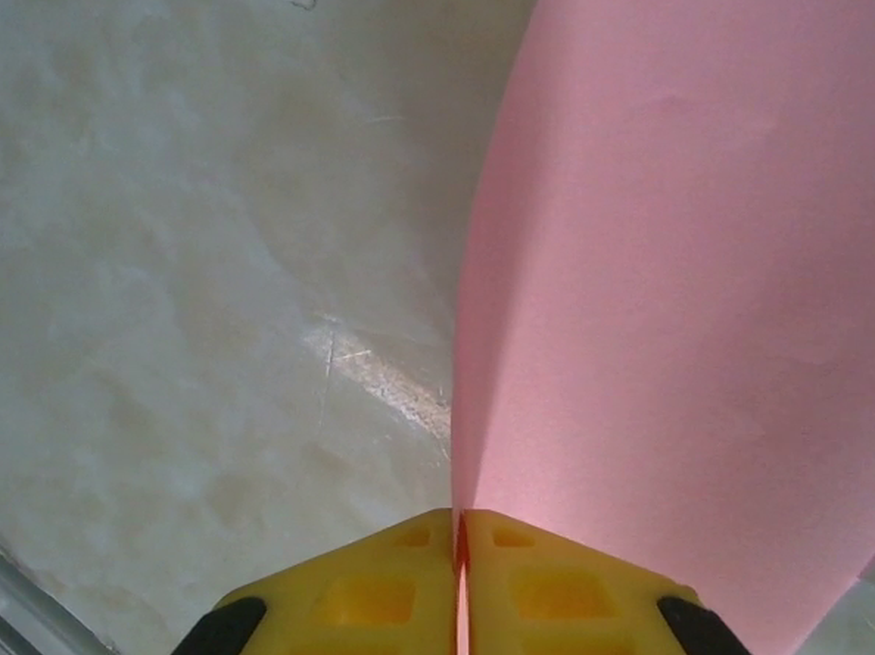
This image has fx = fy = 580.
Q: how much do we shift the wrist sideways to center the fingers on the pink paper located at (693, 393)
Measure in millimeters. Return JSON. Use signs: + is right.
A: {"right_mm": 43}
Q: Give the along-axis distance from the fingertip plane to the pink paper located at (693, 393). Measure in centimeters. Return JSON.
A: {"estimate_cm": 2.3}
